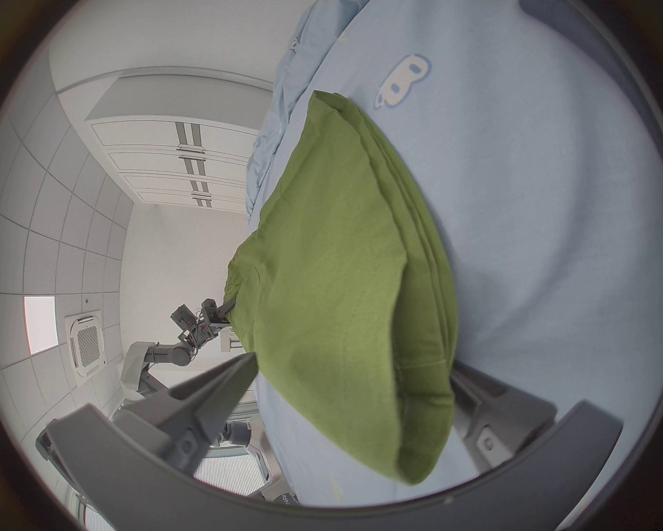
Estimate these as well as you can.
1. The point at 318,222 is how far from the camera?
Options: 0.276 meters | 0.148 meters
0.148 meters
2. Estimate how far from the lens the point at 183,155 is.
Options: 0.594 meters | 1.083 meters
1.083 meters
3. Roughly how much farther back than the point at 432,192 is the point at 360,283?
Options: 0.066 meters | 0.024 meters | 0.111 meters | 0.040 meters
0.024 meters
4. Does the point at 401,197 lie farther from the camera than the point at 265,240?
Options: Yes | No
No
5. Is the point at 393,290 at less than 0.1 meters from the camera?
Options: Yes | No
Yes
